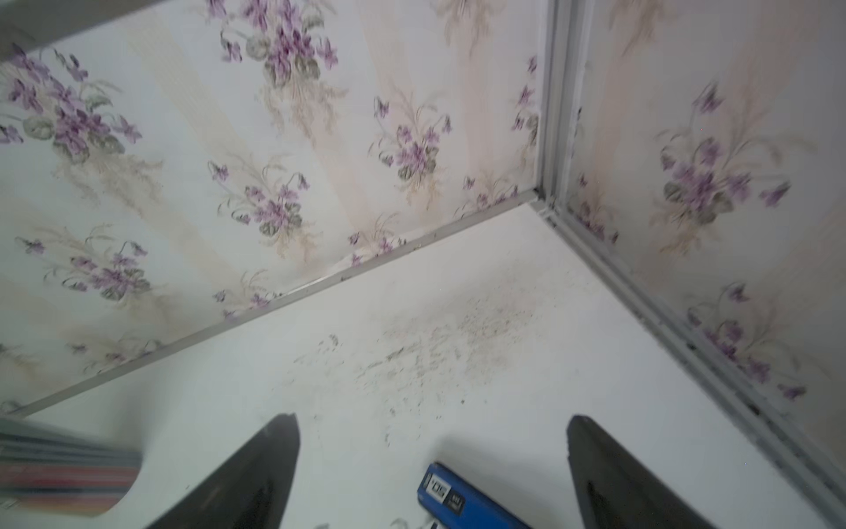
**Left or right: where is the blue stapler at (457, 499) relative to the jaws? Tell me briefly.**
Right, as far as I can tell.

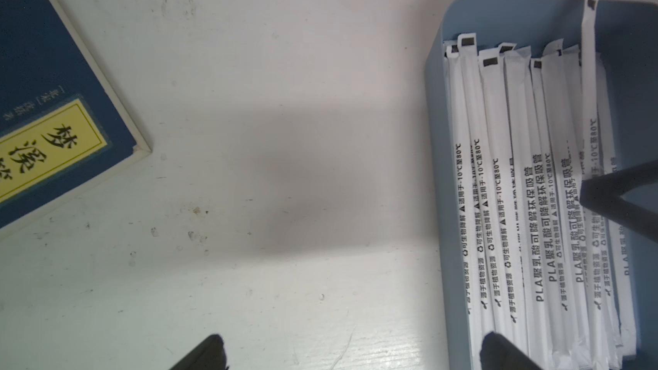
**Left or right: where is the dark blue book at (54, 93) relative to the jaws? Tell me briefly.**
Left, as far as I can tell.

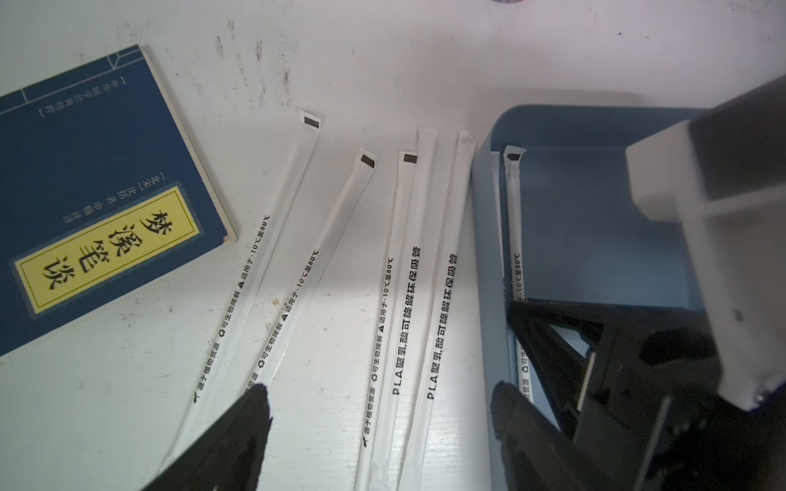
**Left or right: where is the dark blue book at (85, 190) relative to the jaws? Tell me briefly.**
Left, as far as I can tell.

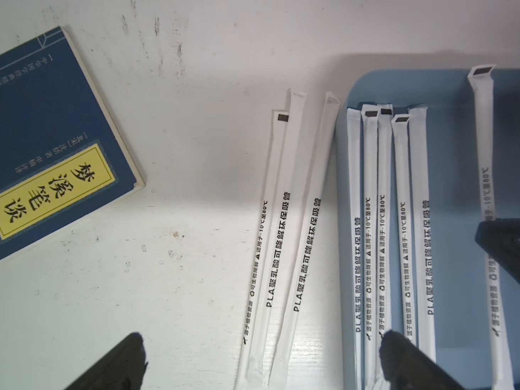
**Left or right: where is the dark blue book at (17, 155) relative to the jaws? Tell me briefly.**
Left, as far as I can tell.

